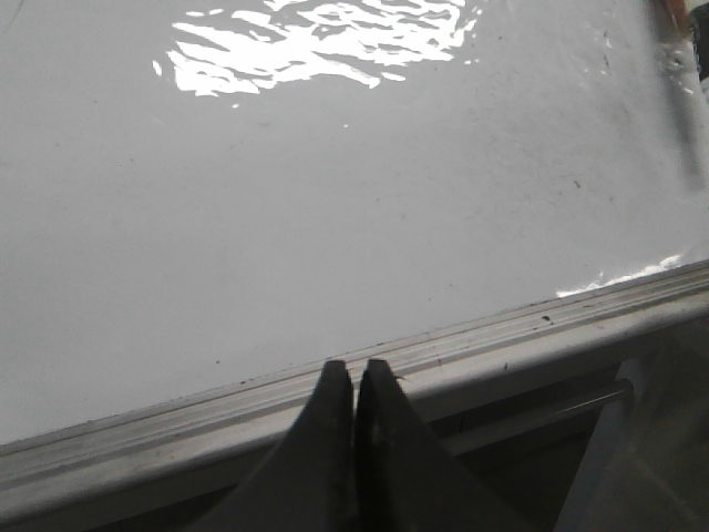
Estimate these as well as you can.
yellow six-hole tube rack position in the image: no yellow six-hole tube rack visible
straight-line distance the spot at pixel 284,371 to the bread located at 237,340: not visible
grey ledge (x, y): 465,344
